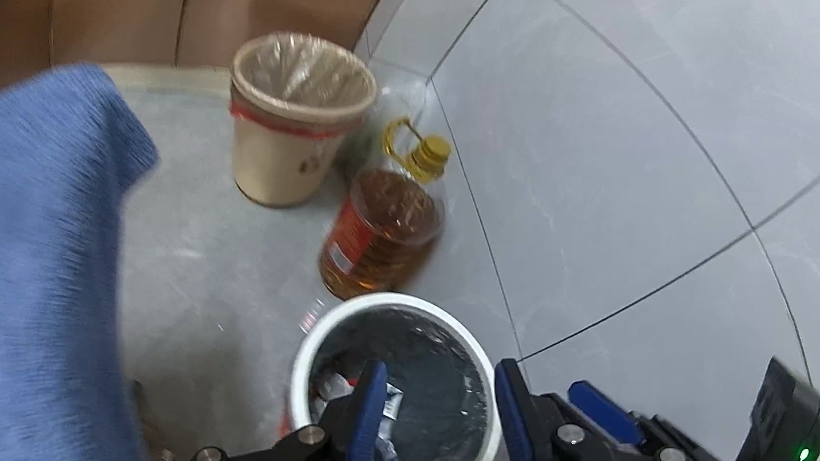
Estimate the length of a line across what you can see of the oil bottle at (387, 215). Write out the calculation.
Actual span ≈ 14.6 cm
Opposite edges: (350, 194), (432, 240)
Apparent span = √((432 − 350)² + (240 − 194)²) = 94 px
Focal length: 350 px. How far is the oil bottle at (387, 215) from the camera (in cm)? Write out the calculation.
Distance from the camera = focal length × actual span / apparent span = 350 × 14.6 / 94 = 54.4 cm
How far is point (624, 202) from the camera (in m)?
0.310
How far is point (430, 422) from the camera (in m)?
0.459
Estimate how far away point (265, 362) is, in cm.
53.1
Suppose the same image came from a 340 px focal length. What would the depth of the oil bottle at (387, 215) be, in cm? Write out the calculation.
Distance from the camera = focal length × actual span / apparent span = 340 × 14.6 / 94 = 52.8 cm
